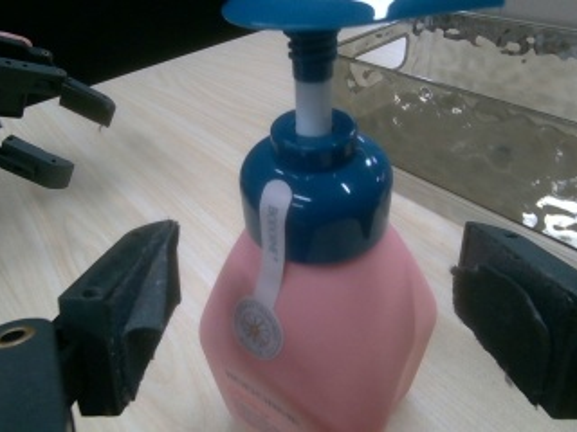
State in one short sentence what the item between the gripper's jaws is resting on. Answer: The pink pump bottle is on a light wood-grain table.
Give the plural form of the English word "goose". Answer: Geese
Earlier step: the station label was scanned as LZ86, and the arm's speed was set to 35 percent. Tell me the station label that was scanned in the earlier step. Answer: The station label scanned was LZ86.
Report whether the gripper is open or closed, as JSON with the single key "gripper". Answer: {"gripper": "open"}
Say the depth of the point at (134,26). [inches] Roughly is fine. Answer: ~34 in.
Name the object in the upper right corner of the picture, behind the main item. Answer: A translucent bin
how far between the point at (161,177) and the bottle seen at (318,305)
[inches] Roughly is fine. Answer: ~10 in.
